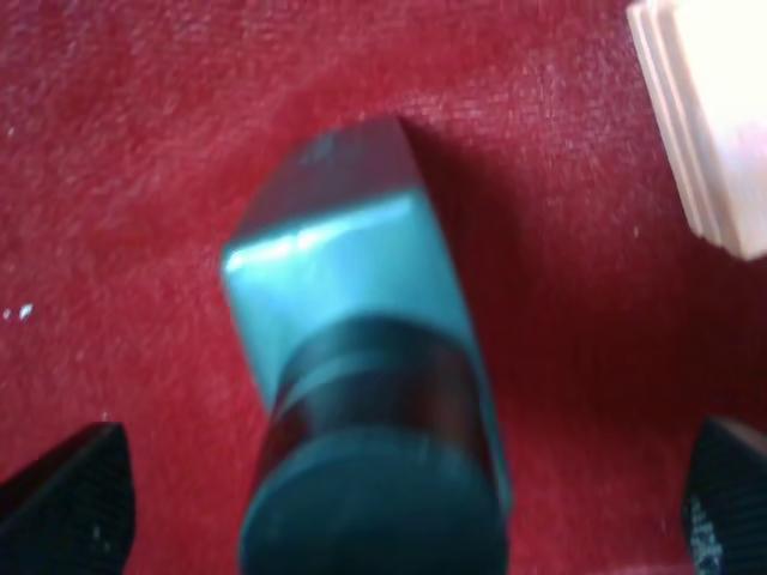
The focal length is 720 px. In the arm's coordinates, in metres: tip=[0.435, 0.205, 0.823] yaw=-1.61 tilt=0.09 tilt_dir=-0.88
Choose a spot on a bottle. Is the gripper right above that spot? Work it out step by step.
Bottle: at (346, 276)
Spot straight below the gripper: (376, 284)
Error right in the picture: about -0.010 m
Error up in the picture: about 0.036 m
Picture right, in the arm's axes = (cos(yaw), sin(yaw)) = (cos(-1.61), sin(-1.61)) = (-0.039, -0.999)
Picture up, in the arm's axes = (-sin(yaw), cos(yaw)) = (0.999, -0.039)
Move = error right * picture right + error up * picture up = -0.010 * (-0.039, -0.999) + 0.036 * (0.999, -0.039) = (0.036, 0.009) m
New position = tip + move = (0.435, 0.205) + (0.036, 0.009) = (0.471, 0.214) m
Distance to move = sqrt(0.036^2 + 0.009^2) = 0.037 m
Lined up (within 0.02 m)? 0.037 >= 0.02, so no
